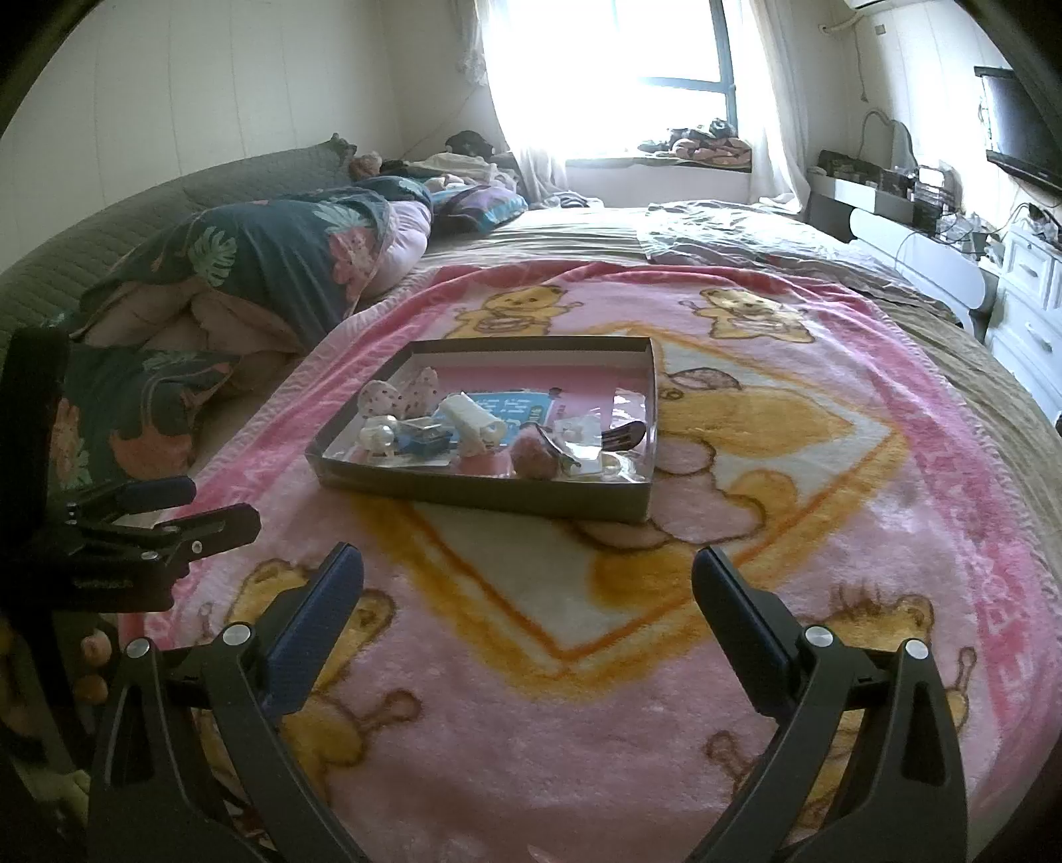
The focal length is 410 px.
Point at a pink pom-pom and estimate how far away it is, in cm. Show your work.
Pixel: (532, 459)
Opposite edges: (515, 436), (546, 479)
Span in the image = sqrt((546 - 515)^2 + (479 - 436)^2) = 53 px
Physical span: about 3.6 cm
Depth = focal length * physical span / span in the image = 410 * 3.6 / 53 = 27.8 cm
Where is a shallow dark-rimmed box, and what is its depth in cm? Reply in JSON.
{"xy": [621, 364], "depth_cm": 44.3}
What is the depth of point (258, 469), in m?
0.40
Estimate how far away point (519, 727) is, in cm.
17.1
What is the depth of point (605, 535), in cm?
27.7
